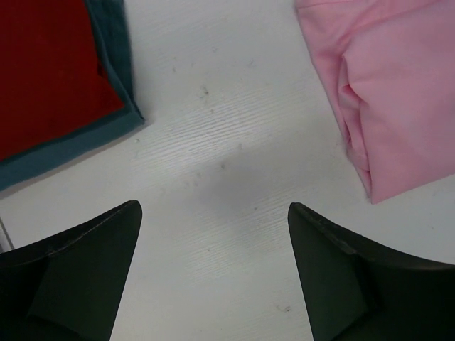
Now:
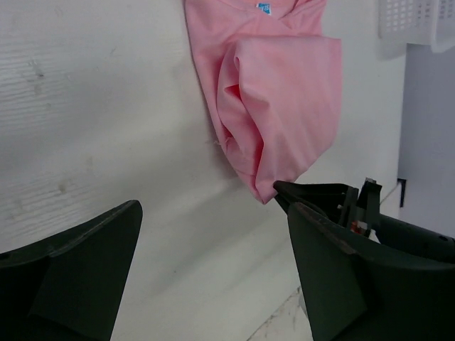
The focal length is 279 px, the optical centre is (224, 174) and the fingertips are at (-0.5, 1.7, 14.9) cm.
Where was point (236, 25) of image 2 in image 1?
[351, 17]
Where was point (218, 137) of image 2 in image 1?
[342, 134]
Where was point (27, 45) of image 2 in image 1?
[198, 76]
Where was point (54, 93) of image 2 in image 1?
[215, 102]
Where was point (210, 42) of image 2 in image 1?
[326, 43]
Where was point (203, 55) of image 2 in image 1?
[322, 58]
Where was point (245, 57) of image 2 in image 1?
[357, 51]
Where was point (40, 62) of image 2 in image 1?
[206, 84]
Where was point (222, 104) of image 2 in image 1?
[343, 102]
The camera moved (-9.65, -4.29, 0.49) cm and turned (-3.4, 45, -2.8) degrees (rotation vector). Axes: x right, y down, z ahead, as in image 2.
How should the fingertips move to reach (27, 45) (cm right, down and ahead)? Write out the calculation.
Same point in image 1: (198, 76)
Lens distortion: small
Corrected for the turn = (198, 76) rotated by (3.4, -45, 2.8) degrees = (-109, -15)
Disparity in x = -109 - 27 = -136 px
Pixels from centre = -109 - 224 = -333 px
Depth = (focal length × move right - pixels from centre × move ahead) / disparity = (279 × (-9.65) - (-333) × 0.49) / (-136) = (-2692.35 - (-163.17)) / (-136) = -2529.18 / (-136) = 18.6 cm
Right of the camera ≈ -13.4 cm
Down from the camera ≈ -8.8 cm
From the fingertips = (right, down, depth) - fingertips = (-13.4, -8.8, 18.6) - (-0.5, 1.7, 14.9) = (-12.9, -10.5, 3.7) cm
Between the fingers? no
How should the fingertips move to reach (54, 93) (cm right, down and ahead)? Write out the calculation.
Same point in image 1: (215, 102)
Lens distortion: small
Corrected for the turn = (215, 102) rotated by (3.4, -45, 2.8) degrees = (-70, 37)
Disparity in x = -70 - 54 = -124 px
Pixels from centre = -70 - 224 = -294 px
Depth = (focal length × move right - pixels from centre × move ahead) / disparity = (279 × (-9.65) - (-294) × 0.49) / (-124) = (-2692.35 - (-144.06)) / (-124) = -2548.29 / (-124) = 20.6 cm
Right of the camera ≈ -12.7 cm
Down from the camera ≈ -6.1 cm
From the fingertips = (right, down, depth) - fingertips = (-12.7, -6.1, 20.6) - (-0.5, 1.7, 14.9) = (-12.2, -7.8, 5.7) cm
Between the fingers? no
